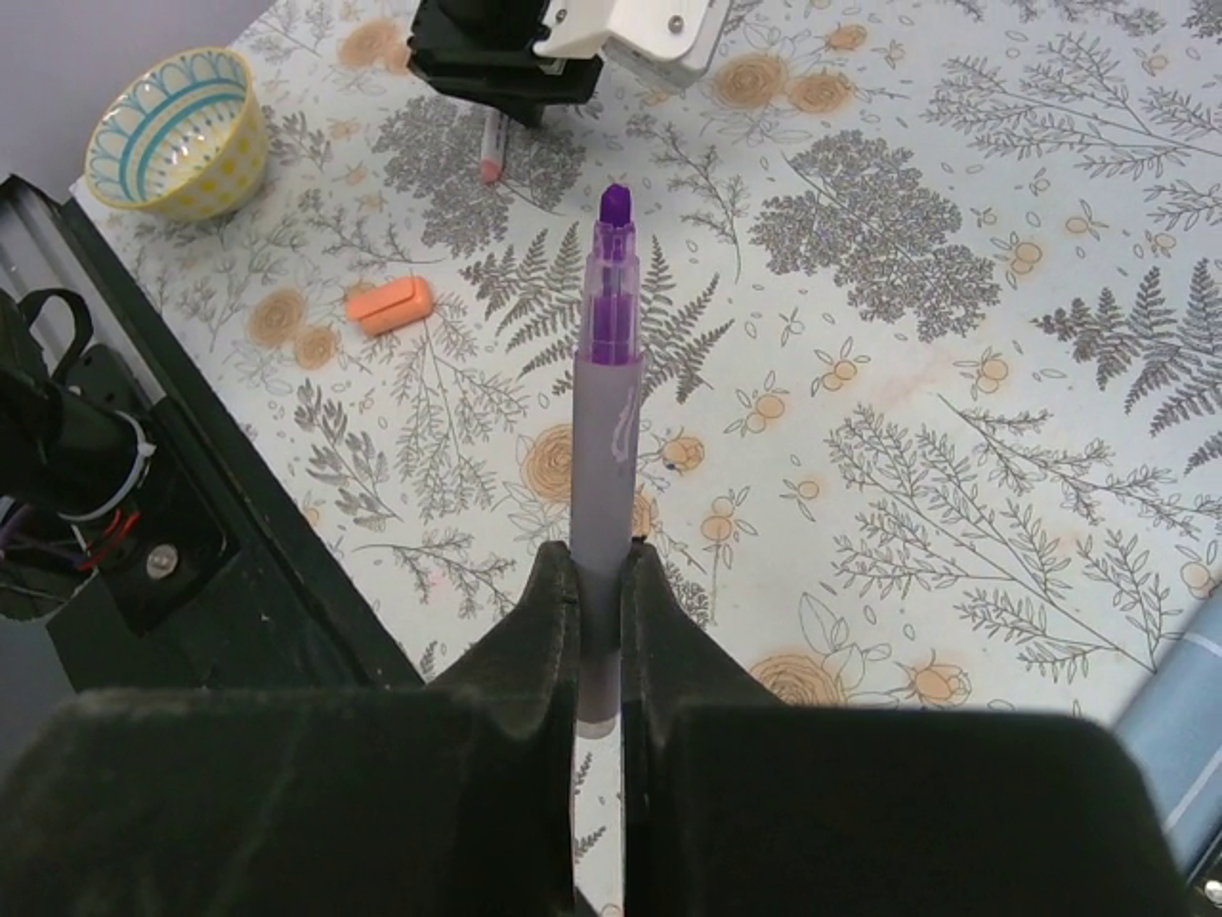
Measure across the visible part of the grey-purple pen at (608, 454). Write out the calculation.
True span ≈ 1.0 cm
Endpoints: (574, 452), (637, 456)
Apparent span = √((637 − 574)² + (456 − 452)²) = 63 px
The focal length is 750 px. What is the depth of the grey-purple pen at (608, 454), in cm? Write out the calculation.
Distance = focal length × true span ÷ apparent span = 750 × 1.0 ÷ 63 = 11.9 cm
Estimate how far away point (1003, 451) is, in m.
0.302
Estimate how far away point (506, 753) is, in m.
0.043
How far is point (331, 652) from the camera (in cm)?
35.8
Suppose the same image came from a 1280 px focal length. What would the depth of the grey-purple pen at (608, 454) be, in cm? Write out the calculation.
Distance = focal length × true span ÷ apparent span = 1280 × 1.0 ÷ 63 = 20.3 cm
